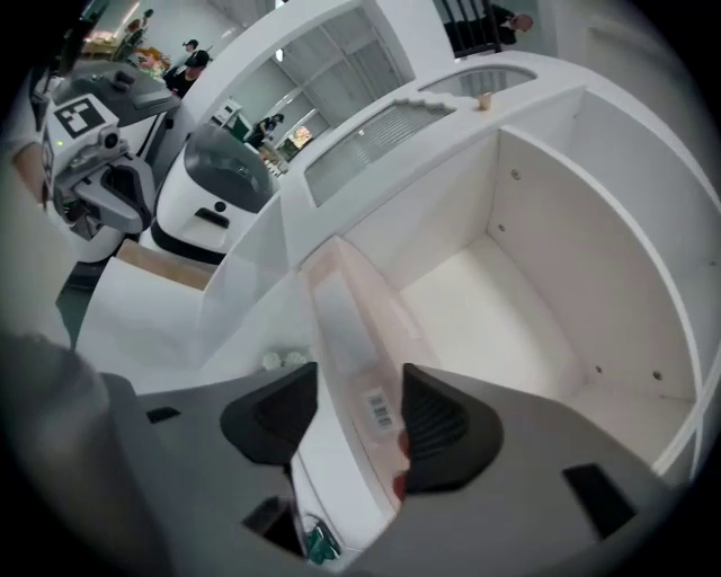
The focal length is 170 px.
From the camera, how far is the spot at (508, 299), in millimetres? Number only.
260
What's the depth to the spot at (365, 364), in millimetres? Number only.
119
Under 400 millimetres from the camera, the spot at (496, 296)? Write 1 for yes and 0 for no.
1
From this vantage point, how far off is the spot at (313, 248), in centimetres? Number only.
18.8
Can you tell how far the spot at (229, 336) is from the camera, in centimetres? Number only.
27.7
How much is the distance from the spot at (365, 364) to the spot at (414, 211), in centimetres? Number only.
18.1
